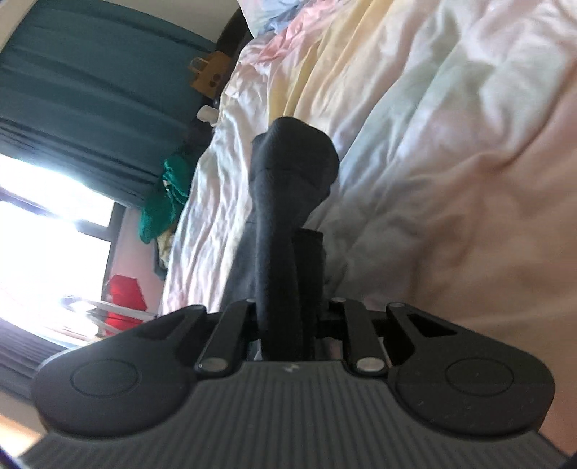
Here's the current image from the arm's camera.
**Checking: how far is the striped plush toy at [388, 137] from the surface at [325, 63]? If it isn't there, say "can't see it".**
can't see it

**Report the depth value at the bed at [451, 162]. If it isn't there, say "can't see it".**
Somewhere near 14.6 centimetres.

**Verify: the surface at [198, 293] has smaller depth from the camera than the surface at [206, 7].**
yes

